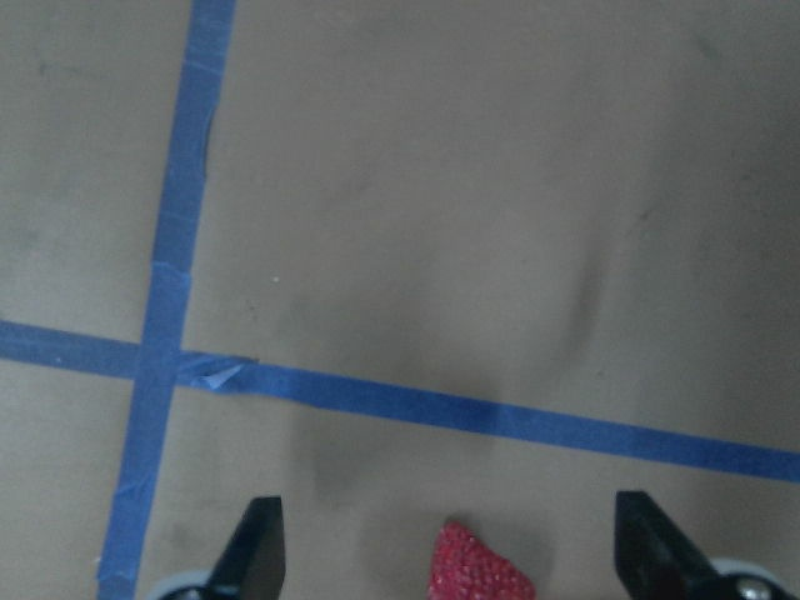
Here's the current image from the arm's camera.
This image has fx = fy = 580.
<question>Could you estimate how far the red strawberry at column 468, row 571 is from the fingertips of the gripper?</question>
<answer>~1.6 centimeters</answer>
